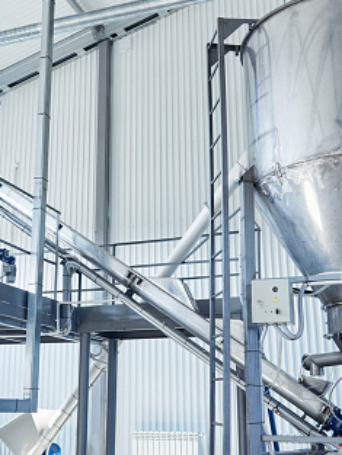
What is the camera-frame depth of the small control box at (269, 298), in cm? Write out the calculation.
Edges: (271, 278), (271, 324)
True span across the line of sight ≈ 33.8 cm
Span in pixels = 324 - 278 = 46 px
Focal length ≈ 610 px
Depth = focal length · true span / span in pixels = 610 · 33.8 / 46 = 448.2 cm
